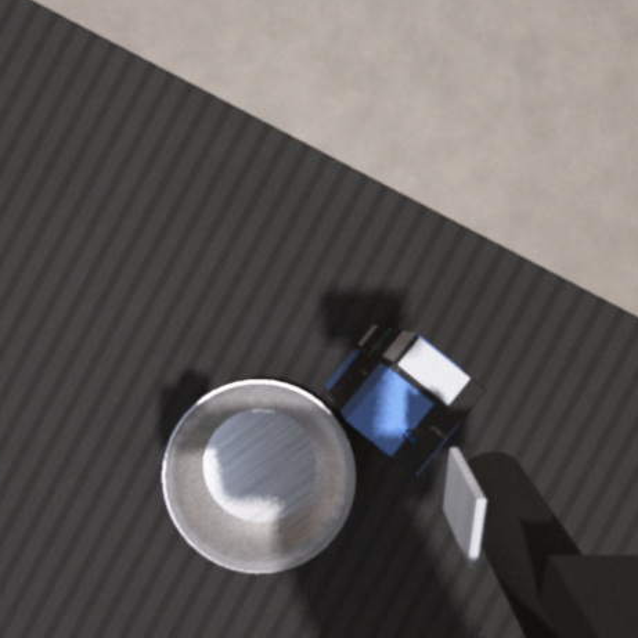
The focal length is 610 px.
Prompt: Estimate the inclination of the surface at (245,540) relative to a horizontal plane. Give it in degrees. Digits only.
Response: 37

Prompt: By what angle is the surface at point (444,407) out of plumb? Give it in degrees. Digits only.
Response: 90

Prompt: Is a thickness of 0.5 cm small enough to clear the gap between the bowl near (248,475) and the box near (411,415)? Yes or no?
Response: Yes.

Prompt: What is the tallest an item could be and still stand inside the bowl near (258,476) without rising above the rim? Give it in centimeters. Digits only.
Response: 2.3

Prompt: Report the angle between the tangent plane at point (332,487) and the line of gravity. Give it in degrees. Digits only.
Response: 51

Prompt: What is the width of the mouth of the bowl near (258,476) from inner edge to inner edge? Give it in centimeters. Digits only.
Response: 10.2

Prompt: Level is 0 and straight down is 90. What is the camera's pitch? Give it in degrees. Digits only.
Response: 86

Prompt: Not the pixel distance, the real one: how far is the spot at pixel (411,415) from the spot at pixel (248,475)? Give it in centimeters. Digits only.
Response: 13.9

